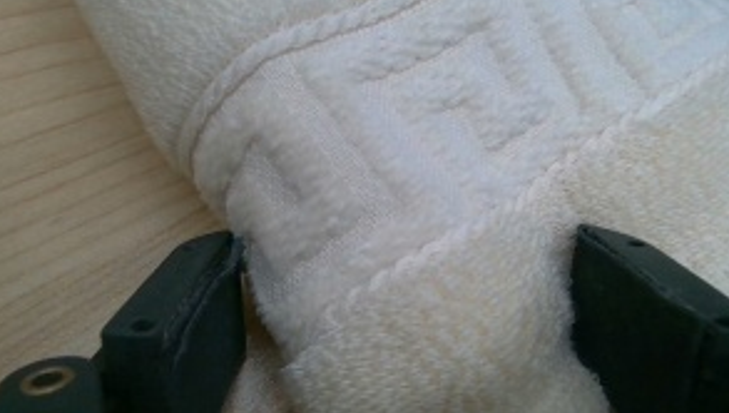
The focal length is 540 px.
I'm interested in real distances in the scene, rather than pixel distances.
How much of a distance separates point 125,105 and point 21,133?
0.02 meters

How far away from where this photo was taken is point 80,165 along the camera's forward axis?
0.383ft

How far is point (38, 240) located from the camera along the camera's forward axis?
0.349 feet

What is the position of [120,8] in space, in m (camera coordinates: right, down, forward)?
(-0.040, -0.032, 0.089)

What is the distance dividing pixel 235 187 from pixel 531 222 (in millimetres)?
49

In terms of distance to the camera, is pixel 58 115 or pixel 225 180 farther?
pixel 58 115

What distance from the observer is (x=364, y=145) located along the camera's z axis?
83 millimetres

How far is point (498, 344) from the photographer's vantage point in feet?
0.26

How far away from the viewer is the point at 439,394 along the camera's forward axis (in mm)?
76

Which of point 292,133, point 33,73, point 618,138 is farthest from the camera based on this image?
point 33,73

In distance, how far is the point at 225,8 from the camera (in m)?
0.09

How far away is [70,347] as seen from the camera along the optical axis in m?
0.10

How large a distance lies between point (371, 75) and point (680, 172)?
71mm

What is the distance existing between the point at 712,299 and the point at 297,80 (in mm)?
66

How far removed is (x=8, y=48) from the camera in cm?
12.8

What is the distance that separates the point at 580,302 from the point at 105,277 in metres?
0.09

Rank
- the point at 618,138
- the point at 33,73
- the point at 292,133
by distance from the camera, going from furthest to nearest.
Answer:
1. the point at 33,73
2. the point at 618,138
3. the point at 292,133

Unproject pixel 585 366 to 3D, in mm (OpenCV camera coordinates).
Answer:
(37, 27, 89)

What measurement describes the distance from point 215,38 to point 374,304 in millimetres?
48

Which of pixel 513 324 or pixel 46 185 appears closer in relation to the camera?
pixel 513 324

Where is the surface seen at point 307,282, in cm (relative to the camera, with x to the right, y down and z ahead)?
(-0.8, 1.1, 7.9)

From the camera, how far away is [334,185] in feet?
0.26

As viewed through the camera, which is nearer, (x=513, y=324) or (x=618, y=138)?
(x=513, y=324)
